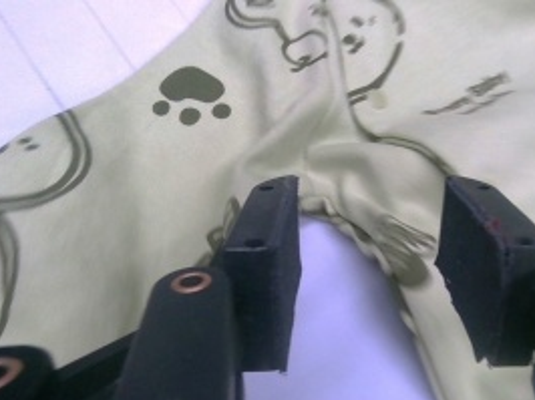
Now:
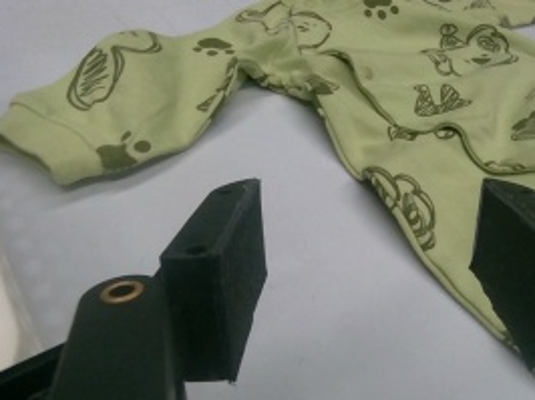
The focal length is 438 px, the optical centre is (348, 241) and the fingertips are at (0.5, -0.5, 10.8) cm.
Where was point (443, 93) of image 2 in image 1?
out of view
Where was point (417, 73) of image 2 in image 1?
out of view
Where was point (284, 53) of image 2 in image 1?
[326, 126]
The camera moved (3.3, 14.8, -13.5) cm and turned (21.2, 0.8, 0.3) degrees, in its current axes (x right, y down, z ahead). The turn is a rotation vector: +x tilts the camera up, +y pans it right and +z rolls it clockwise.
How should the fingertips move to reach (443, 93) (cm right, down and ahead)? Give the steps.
Match in image 1: out of view, so can't triangulate
Depth by eye ~ 29.9 cm
Right of the camera = (x - centre x) * depth / focal length = (443 - 348) * 29.9 / 438 = 6.5 cm
Down from the camera = (y - centre y) * depth / focal length = (93 - 241) * 29.9 / 438 = -10.1 cm
Offset = (right, down, depth) - fingertips = (6.5, -10.1, 29.9) - (0.5, -0.5, 10.8) = (6.0, -9.6, 19.1) cm
Is that point where the fingertips would close? no
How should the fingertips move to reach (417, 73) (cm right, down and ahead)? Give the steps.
Match in image 1: out of view, so can't triangulate
Depth by eye ~ 30.8 cm
Right of the camera = (x - centre x) * depth / focal length = (417 - 348) * 30.8 / 438 = 4.9 cm
Down from the camera = (y - centre y) * depth / focal length = (73 - 241) * 30.8 / 438 = -11.8 cm
Offset = (right, down, depth) - fingertips = (4.9, -11.8, 30.8) - (0.5, -0.5, 10.8) = (4.4, -11.3, 20.0) cm
Is that point where the fingertips would close? no
